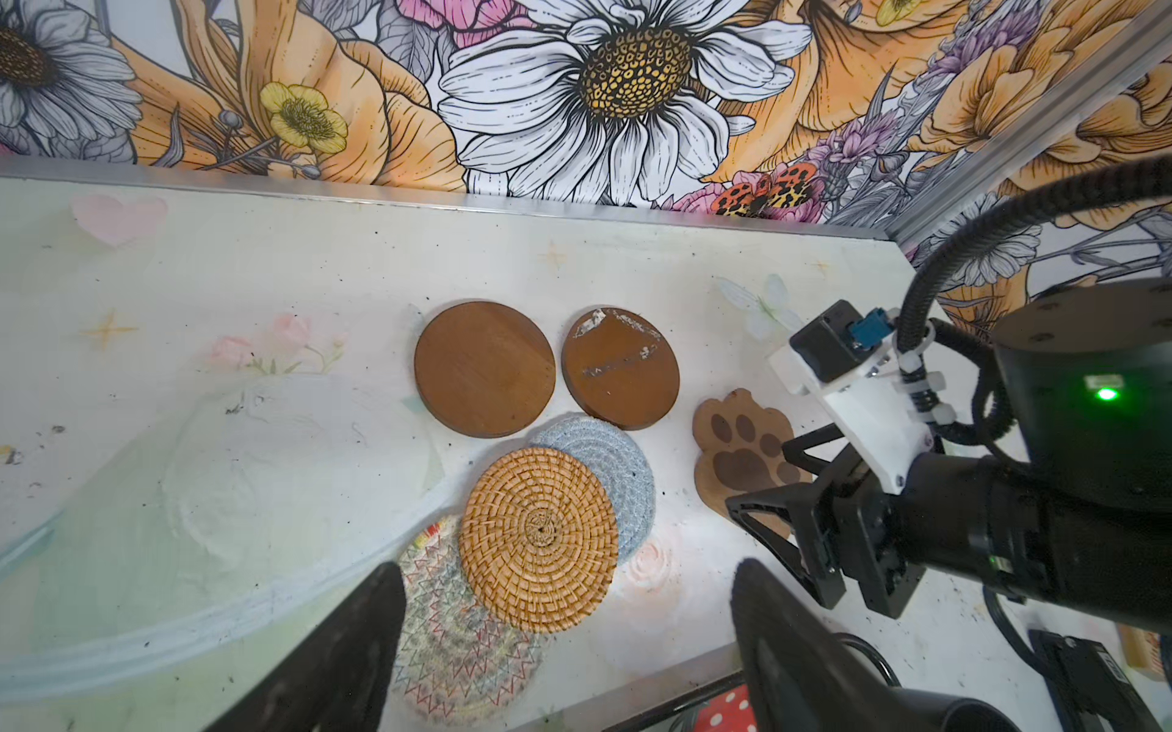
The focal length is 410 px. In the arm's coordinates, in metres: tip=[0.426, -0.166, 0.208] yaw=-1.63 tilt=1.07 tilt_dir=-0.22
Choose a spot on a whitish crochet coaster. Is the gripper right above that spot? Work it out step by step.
Whitish crochet coaster: pixel (456, 659)
Spot straight below the gripper: (477, 624)
Error right in the picture ≈ -0.010 m
Error up in the picture ≈ -0.016 m
Picture right, in the arm's axes = (cos(yaw), sin(yaw)) = (cos(-1.63), sin(-1.63)) = (-0.059, -0.998)
Picture up, in the arm's axes = (-sin(yaw), cos(yaw)) = (0.998, -0.059)
Move = error right × picture right + error up × picture up = -0.010 × (-0.059, -0.998) + (-0.016) × (0.998, -0.059) = (-0.015, 0.011) m
Goal = tip + move = (0.426, -0.166) + (-0.015, 0.011) = (0.411, -0.155) m
Length of the move = √((-0.015)² + 0.011²) = 0.019 m
Lined up (within 0.02 m)? 0.019 < 0.02, so yes
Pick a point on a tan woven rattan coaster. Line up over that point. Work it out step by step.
Tan woven rattan coaster: pixel (539, 538)
Spot straight below the gripper: (477, 624)
Error right in the picture ≈ 0.033 m
Error up in the picture ≈ 0.045 m
Picture right, in the arm's axes = (cos(yaw), sin(yaw)) = (cos(-1.63), sin(-1.63)) = (-0.059, -0.998)
Picture up, in the arm's axes = (-sin(yaw), cos(yaw)) = (0.998, -0.059)
Move = error right × picture right + error up × picture up = 0.033 × (-0.059, -0.998) + 0.045 × (0.998, -0.059) = (0.043, -0.036) m
Goal = tip + move = (0.426, -0.166) + (0.043, -0.036) = (0.469, -0.202) m
Length of the move = √(0.043² + (-0.036)²) = 0.056 m
Already lined up (within 0.02 m)? 0.056 ≥ 0.02, so no
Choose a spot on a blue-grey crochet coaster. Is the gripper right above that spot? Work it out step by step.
Blue-grey crochet coaster: pixel (627, 474)
Spot straight below the gripper: (477, 624)
Error right in the picture ≈ 0.104 m
Error up in the picture ≈ 0.092 m
Picture right, in the arm's axes = (cos(yaw), sin(yaw)) = (cos(-1.63), sin(-1.63)) = (-0.059, -0.998)
Picture up, in the arm's axes = (-sin(yaw), cos(yaw)) = (0.998, -0.059)
Move = error right × picture right + error up × picture up = 0.104 × (-0.059, -0.998) + 0.092 × (0.998, -0.059) = (0.086, -0.109) m
Goal = tip + move = (0.426, -0.166) + (0.086, -0.109) = (0.512, -0.275) m
Length of the move = √(0.086² + (-0.109)²) = 0.139 m
Lined up (within 0.02 m)? 0.139 ≥ 0.02, so no
